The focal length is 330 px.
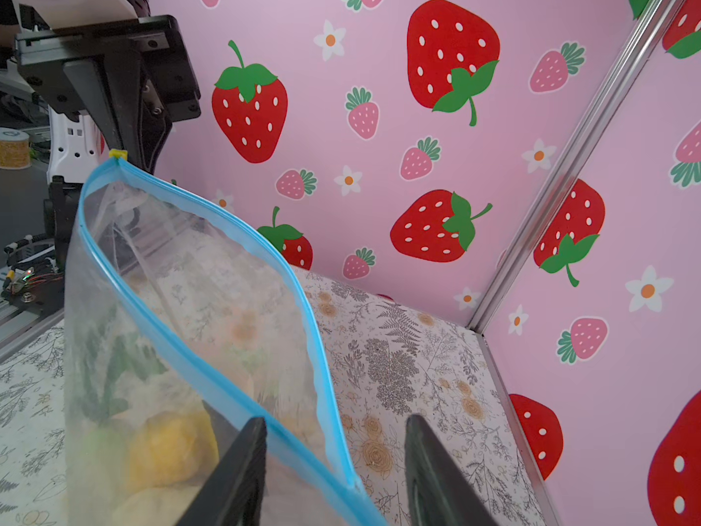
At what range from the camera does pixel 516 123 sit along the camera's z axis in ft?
2.196

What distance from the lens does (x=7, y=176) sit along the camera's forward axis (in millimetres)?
664

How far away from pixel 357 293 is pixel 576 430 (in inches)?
17.18

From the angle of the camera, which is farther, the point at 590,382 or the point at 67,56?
the point at 590,382

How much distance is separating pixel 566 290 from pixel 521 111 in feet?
1.094

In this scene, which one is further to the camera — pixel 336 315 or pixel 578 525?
pixel 336 315

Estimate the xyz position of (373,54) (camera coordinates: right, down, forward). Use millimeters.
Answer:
(44, -383, 635)

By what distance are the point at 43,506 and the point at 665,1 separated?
1.039m

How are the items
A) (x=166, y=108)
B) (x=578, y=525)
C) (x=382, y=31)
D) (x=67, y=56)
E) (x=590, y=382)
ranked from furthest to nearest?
1. (x=382, y=31)
2. (x=590, y=382)
3. (x=578, y=525)
4. (x=166, y=108)
5. (x=67, y=56)

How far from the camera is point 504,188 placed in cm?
72.5

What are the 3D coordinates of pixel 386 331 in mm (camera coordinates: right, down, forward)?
(72, 129, 688)

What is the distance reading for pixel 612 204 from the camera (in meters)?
0.573

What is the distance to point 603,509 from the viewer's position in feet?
1.454

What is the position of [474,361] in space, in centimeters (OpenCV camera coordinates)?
(25.4, 18.8, 70.6)

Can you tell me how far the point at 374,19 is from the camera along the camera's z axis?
0.611 meters

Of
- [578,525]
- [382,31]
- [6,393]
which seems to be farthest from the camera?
[382,31]

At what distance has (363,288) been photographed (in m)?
0.859

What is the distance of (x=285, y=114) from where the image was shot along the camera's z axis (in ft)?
2.278

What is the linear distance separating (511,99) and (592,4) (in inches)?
7.06

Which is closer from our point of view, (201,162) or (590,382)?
(590,382)

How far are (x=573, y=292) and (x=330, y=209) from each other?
498 mm

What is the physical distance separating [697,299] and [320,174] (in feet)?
2.049

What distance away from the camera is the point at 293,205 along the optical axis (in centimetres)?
77.9
